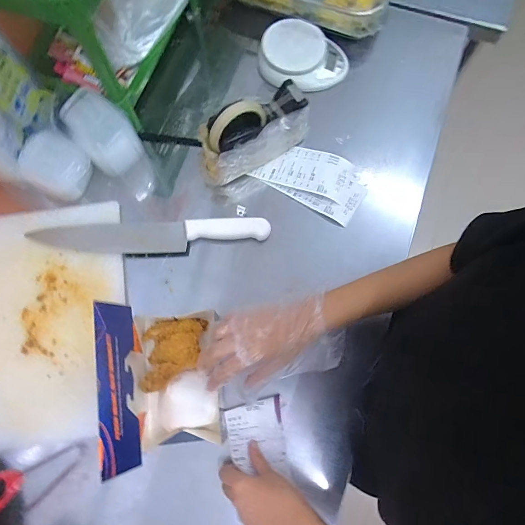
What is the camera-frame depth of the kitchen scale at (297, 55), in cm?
58.2
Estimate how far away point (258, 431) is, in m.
0.46
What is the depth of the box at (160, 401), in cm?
40.5
